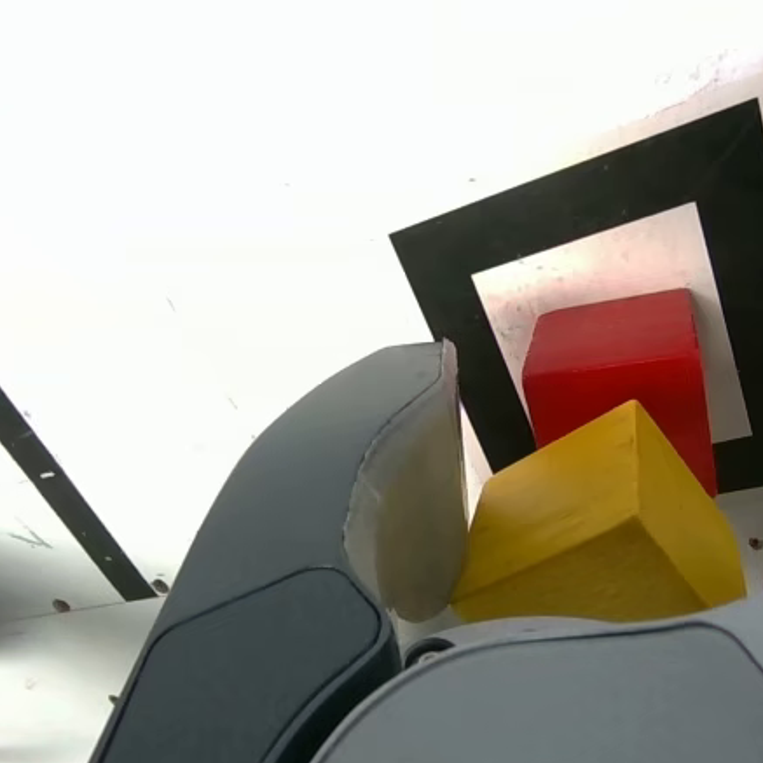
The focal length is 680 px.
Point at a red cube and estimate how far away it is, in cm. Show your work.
Pixel: (606, 355)
Endpoints: (531, 415), (704, 391)
Size in pixels = sqrt((704 - 531)^2 + (415 - 391)^2) = 175 px
True size ≈ 3.9 cm
Distance = focal length * true size / size in pixels = 680 * 3.9 / 175 = 15.2 cm
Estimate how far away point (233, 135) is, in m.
0.186
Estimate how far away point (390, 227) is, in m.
0.189
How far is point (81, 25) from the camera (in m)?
0.181
